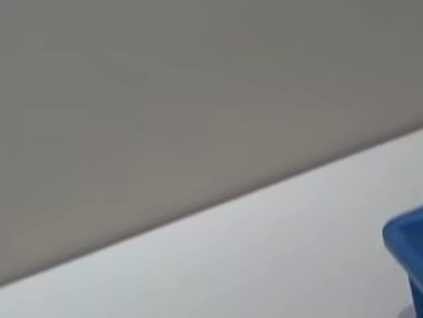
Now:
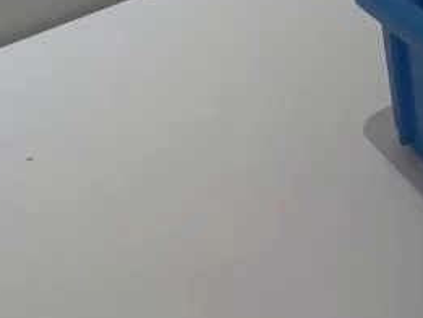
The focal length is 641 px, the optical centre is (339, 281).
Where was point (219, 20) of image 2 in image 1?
[299, 222]
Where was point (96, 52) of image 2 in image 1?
[206, 245]
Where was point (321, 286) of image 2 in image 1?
out of view
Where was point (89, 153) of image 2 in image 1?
out of view
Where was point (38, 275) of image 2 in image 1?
out of view
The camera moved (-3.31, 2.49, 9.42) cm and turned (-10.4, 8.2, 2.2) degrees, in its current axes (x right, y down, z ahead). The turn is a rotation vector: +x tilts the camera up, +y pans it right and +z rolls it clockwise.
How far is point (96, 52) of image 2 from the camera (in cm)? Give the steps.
Same point in image 1: (206, 245)
Lens distortion: small
With the camera's turn undone = (206, 245) rotated by (10.4, -8.2, -2.2) degrees = (98, 129)
Shift in y = 129 − 52 = 77 px
Pixels from centre = 129 − 281 = -152 px
Depth = (focal length × move down − pixels from centre × move ahead) ÷ shift = (641 × 2.49 − (-152) × 9.42) ÷ 77 = (1596.09 − (-1431.84)) ÷ 77 = 3027.93 ÷ 77 = 39.3 cm
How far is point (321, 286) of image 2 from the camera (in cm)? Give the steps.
Same point in image 1: out of view, so can't triangulate
Depth by eye ≈ 24.7 cm
